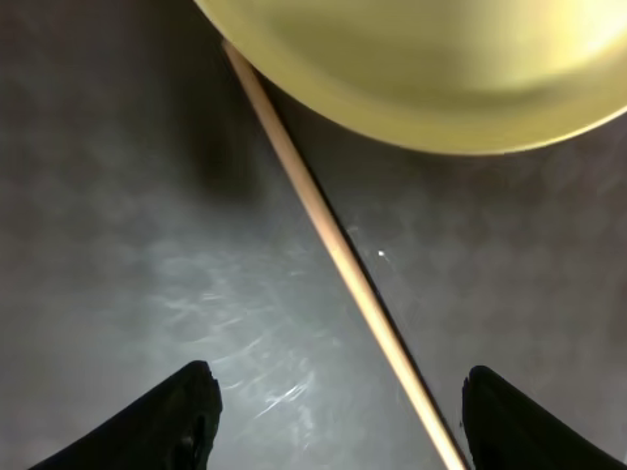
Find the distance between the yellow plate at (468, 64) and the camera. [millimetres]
129
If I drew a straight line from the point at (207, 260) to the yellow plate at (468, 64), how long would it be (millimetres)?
104
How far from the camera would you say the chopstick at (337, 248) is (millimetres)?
145
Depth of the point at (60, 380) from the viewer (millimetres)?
153
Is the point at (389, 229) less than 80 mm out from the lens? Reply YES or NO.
NO
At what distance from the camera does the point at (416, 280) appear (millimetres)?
150
